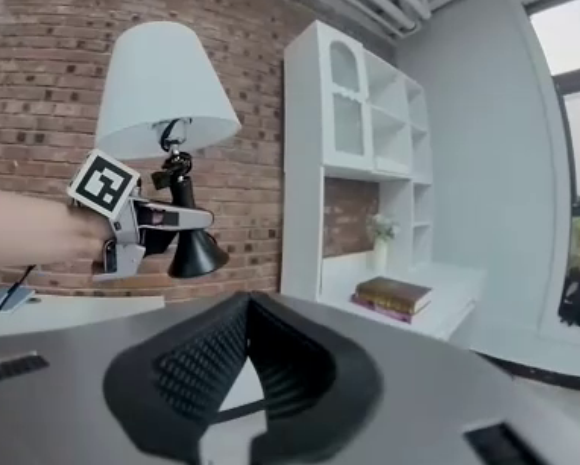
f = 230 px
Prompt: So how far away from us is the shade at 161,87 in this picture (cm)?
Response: 19

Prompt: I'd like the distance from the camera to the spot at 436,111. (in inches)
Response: 59

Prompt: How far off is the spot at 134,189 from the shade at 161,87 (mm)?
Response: 131

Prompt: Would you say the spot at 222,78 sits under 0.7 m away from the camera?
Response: no

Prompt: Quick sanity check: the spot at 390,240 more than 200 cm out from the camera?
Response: no

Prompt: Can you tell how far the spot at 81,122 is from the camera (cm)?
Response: 56

